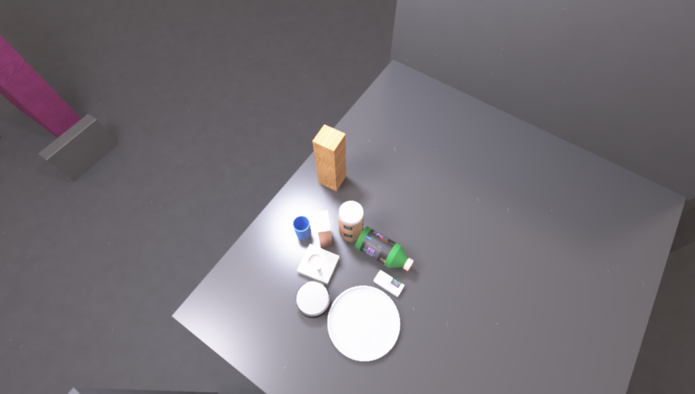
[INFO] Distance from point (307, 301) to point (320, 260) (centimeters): 11.9
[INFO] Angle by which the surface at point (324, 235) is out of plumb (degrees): 1
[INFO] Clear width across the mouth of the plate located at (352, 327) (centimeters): 16.8
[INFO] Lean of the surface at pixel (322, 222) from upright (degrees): 90
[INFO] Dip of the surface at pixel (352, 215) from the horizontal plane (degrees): 0
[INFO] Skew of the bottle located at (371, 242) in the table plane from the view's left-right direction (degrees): 32
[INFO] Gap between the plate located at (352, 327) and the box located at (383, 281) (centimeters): 1.2
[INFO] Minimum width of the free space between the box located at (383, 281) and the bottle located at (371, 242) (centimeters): 1.7
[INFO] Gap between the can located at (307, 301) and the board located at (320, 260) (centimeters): 0.8
